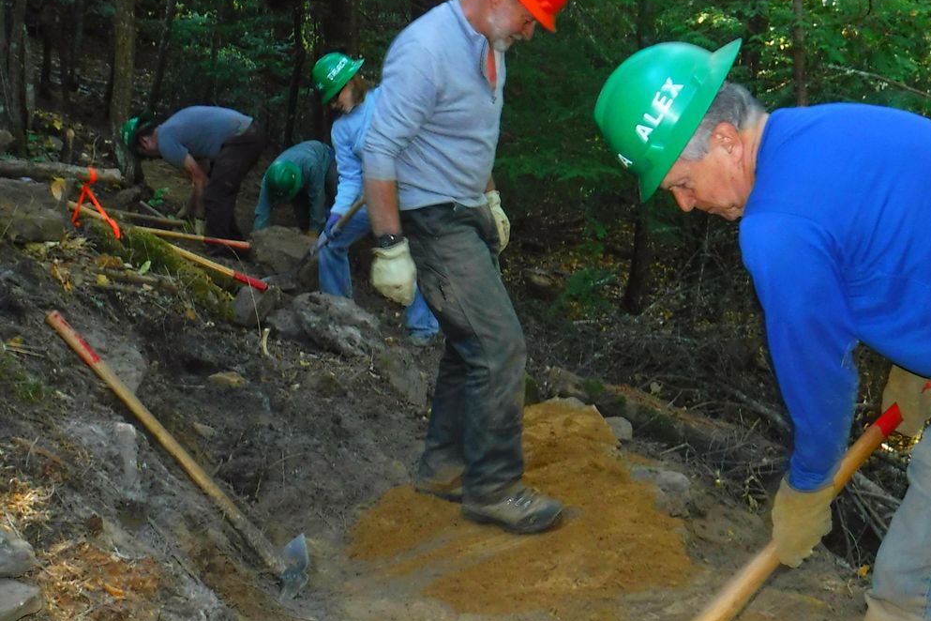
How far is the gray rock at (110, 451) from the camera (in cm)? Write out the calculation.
Edge pixels: (71, 420), (144, 501)
Physical size: about 40.5 cm
Size in pixels = sqrt((144 - 71)^2 + (501 - 420)^2) = 109 px
Focal length: about 1060 px
Depth = focal length * physical size / size in pixels = 1060 * 40.5 / 109 = 393.9 cm
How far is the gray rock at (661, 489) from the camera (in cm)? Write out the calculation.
Edge pixels: (637, 464), (685, 518)
Physical size: about 35.4 cm
Size in pixels = sqrt((685 - 637)^2 + (518 - 464)^2) = 72 px
Depth = focal length * physical size / size in pixels = 1060 * 35.4 / 72 = 521.2 cm
